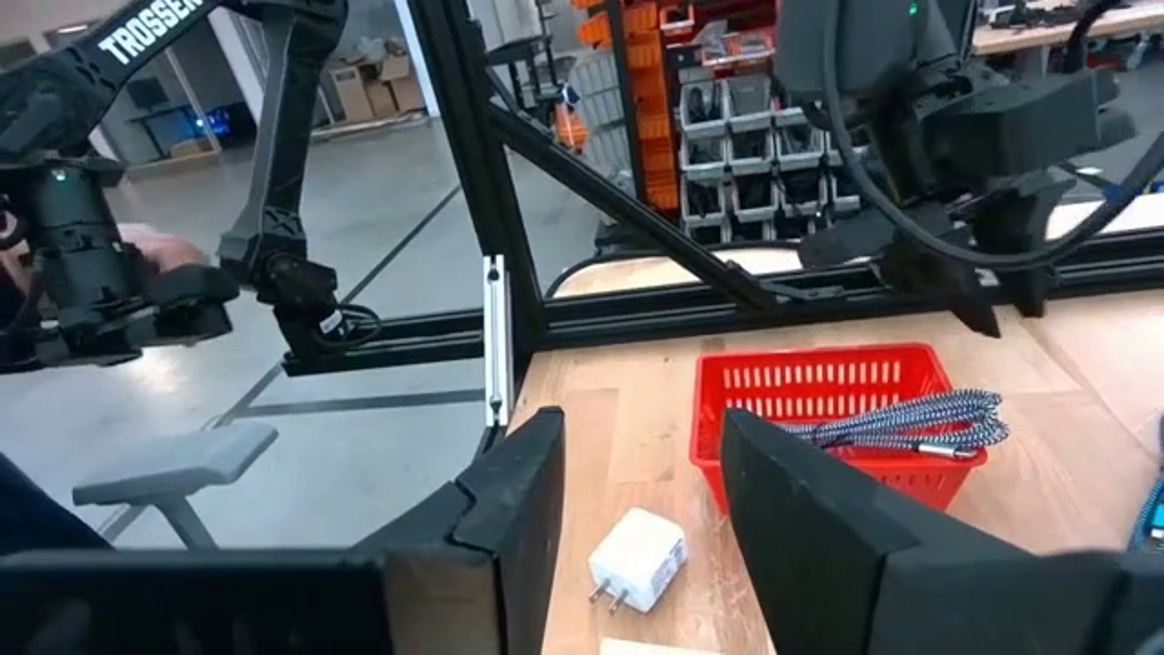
The white plug-like block near (x=641, y=555) measures 0.041m across.
The camera is separated from the printed product name near (x=139, y=39) by 0.463m.
